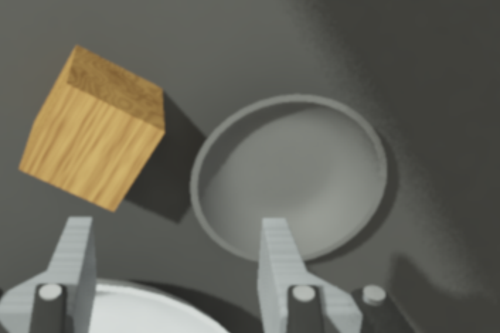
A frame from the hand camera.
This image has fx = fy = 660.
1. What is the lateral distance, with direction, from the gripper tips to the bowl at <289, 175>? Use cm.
5.1 to the right
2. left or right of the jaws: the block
left
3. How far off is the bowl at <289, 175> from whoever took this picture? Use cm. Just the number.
30.4
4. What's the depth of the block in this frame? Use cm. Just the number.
24.8
